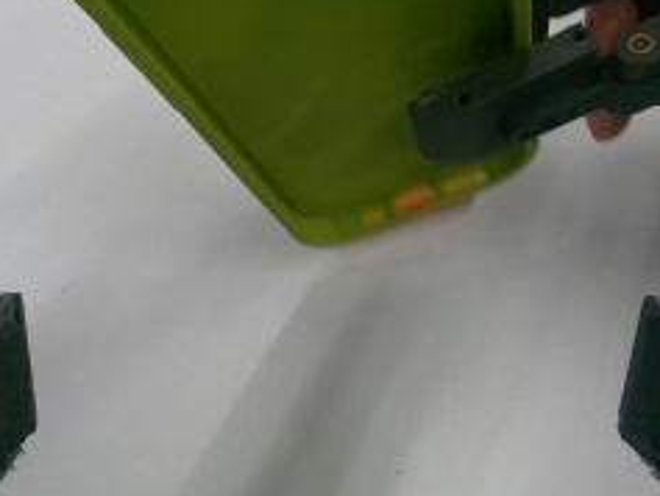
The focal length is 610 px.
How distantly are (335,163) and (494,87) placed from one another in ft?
0.18

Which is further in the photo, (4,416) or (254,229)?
(254,229)

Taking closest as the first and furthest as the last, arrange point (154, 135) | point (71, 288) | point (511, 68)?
point (511, 68) → point (71, 288) → point (154, 135)

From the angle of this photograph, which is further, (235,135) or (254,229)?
(254,229)

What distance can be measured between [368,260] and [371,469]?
0.08m

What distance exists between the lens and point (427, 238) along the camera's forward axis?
0.24 m

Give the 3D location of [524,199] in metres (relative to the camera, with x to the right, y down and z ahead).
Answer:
(0.082, -0.020, 0.267)

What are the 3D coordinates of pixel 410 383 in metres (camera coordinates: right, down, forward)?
(0.027, 0.046, 0.206)

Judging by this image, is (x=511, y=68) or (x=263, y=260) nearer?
(x=511, y=68)

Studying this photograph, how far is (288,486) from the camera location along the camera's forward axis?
0.585 ft

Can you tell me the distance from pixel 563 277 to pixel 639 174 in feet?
0.26

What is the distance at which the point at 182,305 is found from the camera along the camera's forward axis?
20.7 centimetres

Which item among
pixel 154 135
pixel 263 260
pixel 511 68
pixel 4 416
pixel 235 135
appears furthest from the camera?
pixel 154 135

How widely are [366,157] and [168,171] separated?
0.10 m

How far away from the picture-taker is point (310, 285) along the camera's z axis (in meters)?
0.22

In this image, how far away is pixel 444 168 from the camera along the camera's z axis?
199 mm

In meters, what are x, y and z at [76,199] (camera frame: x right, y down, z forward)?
(-0.098, -0.019, 0.225)

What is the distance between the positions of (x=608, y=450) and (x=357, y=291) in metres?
0.10

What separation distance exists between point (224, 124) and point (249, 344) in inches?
3.15

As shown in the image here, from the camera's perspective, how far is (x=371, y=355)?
0.21 m

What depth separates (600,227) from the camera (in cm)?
26.6

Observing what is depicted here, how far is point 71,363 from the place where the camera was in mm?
187

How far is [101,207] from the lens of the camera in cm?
22.5
